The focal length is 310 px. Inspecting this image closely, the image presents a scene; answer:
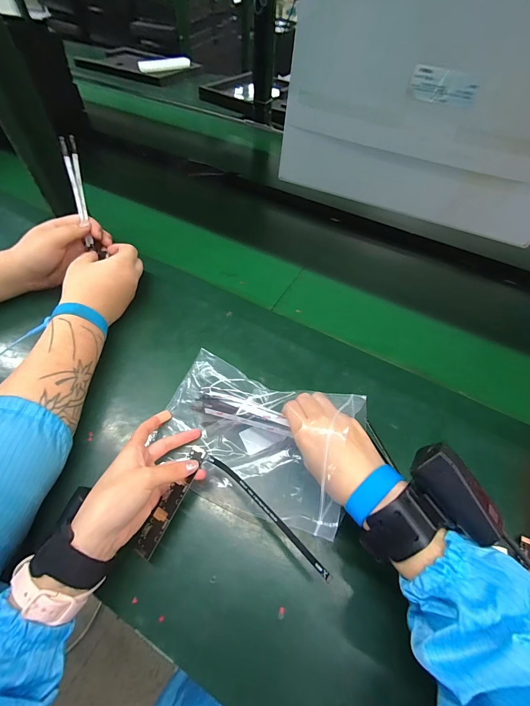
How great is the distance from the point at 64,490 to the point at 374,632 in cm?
33.3

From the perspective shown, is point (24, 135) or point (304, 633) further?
point (24, 135)

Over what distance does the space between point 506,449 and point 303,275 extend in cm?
39.4

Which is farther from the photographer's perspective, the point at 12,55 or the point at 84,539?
the point at 12,55

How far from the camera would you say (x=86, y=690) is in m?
0.769

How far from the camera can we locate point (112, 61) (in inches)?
50.78

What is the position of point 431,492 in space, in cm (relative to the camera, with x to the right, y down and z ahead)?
(13.0, 10.9, 23.8)

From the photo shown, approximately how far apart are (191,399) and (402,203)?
526 millimetres

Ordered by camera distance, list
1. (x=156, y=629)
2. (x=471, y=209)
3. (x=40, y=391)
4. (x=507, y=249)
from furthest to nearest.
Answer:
(x=507, y=249) > (x=471, y=209) > (x=40, y=391) > (x=156, y=629)

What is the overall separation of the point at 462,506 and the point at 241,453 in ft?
0.725

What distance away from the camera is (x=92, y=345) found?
1.273ft

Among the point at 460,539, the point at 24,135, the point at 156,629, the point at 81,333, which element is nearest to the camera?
the point at 460,539

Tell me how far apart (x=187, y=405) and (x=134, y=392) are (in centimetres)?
7.7

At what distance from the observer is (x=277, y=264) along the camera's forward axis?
0.609 metres

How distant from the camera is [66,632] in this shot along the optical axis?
240 millimetres

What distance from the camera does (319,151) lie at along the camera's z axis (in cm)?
54.0

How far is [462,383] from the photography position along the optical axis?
1.455ft

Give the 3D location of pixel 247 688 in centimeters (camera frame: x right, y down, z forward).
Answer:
(-1.5, 28.1, 25.6)

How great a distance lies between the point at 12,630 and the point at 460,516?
334 mm

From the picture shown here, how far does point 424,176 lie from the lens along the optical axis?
1.731 feet

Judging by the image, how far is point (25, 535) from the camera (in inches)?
11.75

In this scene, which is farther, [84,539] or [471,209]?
[471,209]

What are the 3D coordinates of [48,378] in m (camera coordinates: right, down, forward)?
(-0.238, 0.028, 0.336)
